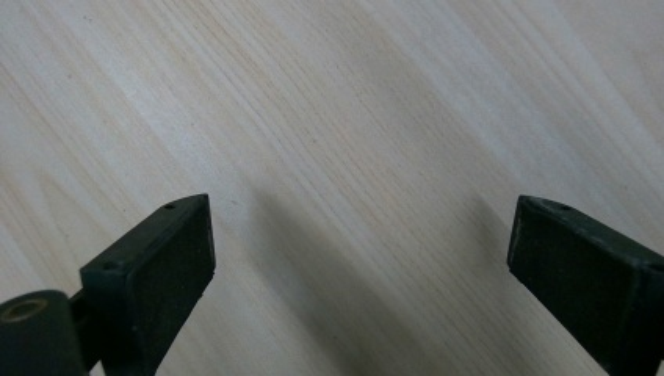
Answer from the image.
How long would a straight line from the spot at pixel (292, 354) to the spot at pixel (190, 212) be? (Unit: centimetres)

6.3 cm

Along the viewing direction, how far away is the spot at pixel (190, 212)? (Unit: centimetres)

7.9 cm

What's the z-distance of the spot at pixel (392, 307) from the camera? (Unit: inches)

4.3 in

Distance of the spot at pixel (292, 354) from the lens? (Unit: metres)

0.113 m

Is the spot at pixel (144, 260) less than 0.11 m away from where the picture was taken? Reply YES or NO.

YES

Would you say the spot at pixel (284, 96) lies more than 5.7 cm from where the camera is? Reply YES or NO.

YES

